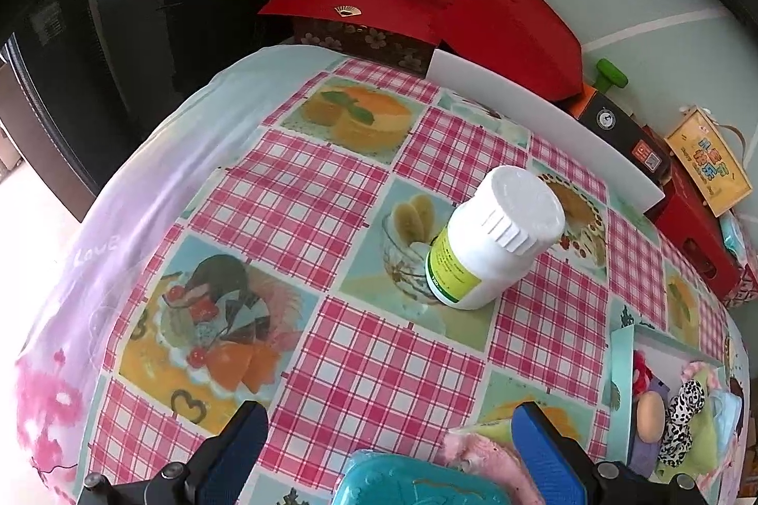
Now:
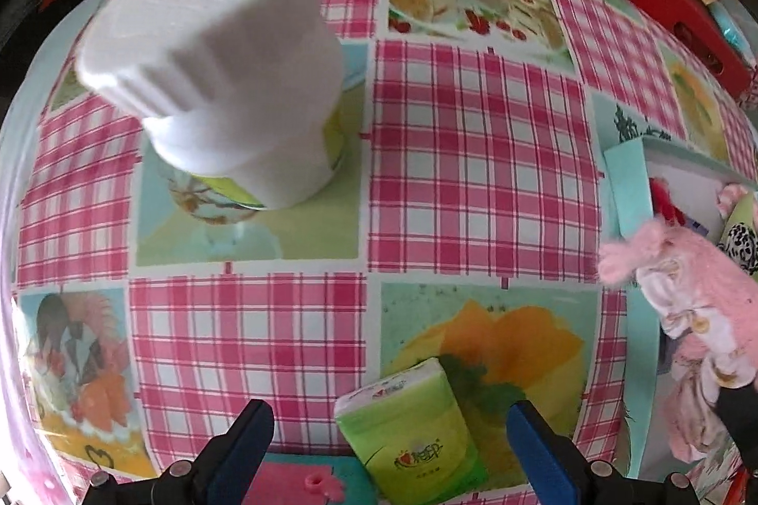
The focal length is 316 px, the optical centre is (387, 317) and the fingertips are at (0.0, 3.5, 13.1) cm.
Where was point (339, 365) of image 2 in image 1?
[457, 408]
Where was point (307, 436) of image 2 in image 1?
[414, 451]
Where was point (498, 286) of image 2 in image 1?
[545, 391]
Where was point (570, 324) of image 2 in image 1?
[575, 425]
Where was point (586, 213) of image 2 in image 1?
[595, 365]
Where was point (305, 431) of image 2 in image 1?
[415, 447]
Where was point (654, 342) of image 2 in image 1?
[624, 448]
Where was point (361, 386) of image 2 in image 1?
[464, 425]
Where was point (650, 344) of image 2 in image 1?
[621, 454]
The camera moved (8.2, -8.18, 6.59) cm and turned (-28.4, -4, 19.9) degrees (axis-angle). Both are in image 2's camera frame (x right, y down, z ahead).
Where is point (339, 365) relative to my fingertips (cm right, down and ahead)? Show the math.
Same point in image 1: (457, 408)
Lens distortion: small
Without the rotation = (457, 408) rotated by (28.4, 4, -19.9) degrees = (481, 217)
Parallax in y = 217 - 365 = -148 px
Pixels from centre = 217 - 317 = -100 px
Depth = (focal length × move down - pixels from centre × move ahead) / parallax = (316 × (-8.18) - (-100) × 6.59) / (-148) = (-2584.88 - (-659)) / (-148) = -1925.88 / (-148) = 13.0 cm
Right of the camera = (x - centre x) × depth / focal length = (339 - 387) × 13.0 / 316 = -2.0 cm
Down from the camera = (y - centre y) × depth / focal length = (365 - 317) × 13.0 / 316 = 2.0 cm
Offset = (right, down, depth) - fingertips = (-2.0, 2.0, 13.0) - (0.0, 3.5, 13.1) = (-2.0, -1.5, -0.1) cm
Would the fingertips close on that exact spot? maybe
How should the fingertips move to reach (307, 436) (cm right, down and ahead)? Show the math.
Same point in image 1: (414, 451)
Lens distortion: small
Without the rotation = (414, 451) rotated by (28.4, 4, -19.9) degrees = (449, 271)
Parallax in y = 271 - 436 = -165 px
Pixels from centre = 271 - 317 = -46 px
Depth = (focal length × move down - pixels from centre × move ahead) / parallax = (316 × (-8.18) - (-46) × 6.59) / (-165) = (-2584.88 - (-303.14)) / (-165) = -2281.74 / (-165) = 13.8 cm
Right of the camera ≈ -3.8 cm
Down from the camera ≈ 5.6 cm
Offset = (right, down, depth) - fingertips = (-3.8, 5.6, 13.8) - (0.0, 3.5, 13.1) = (-3.8, 2.1, 0.7) cm
Would the fingertips close on that exact spot? no
